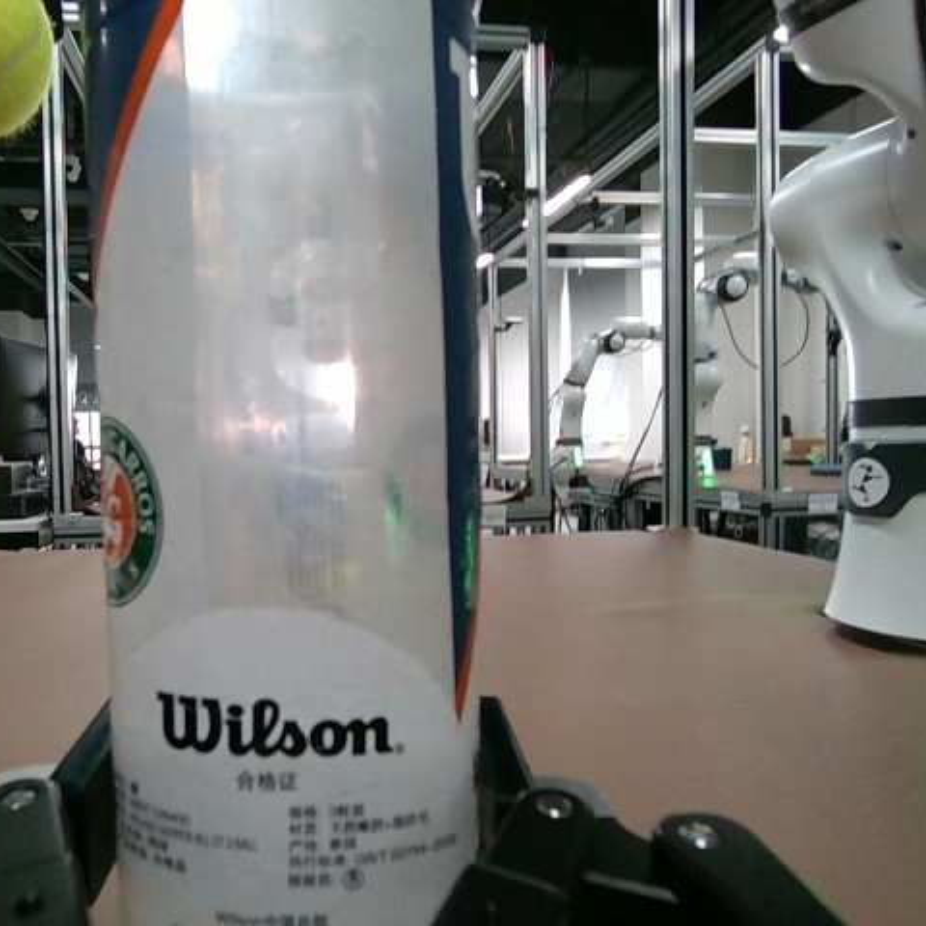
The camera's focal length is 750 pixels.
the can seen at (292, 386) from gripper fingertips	94 mm
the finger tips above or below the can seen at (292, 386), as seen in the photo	below
